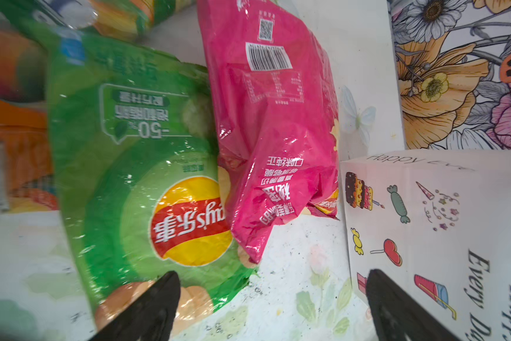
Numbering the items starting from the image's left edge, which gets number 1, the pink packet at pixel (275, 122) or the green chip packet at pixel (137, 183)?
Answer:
the green chip packet
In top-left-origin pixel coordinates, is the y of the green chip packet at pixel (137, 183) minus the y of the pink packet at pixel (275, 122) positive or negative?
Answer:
positive
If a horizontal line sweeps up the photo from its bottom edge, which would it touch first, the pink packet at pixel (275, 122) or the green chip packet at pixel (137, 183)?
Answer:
the green chip packet
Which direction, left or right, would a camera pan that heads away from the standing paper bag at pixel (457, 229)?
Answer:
left
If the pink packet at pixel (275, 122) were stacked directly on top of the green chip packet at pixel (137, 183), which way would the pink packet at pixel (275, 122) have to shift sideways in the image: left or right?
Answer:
left
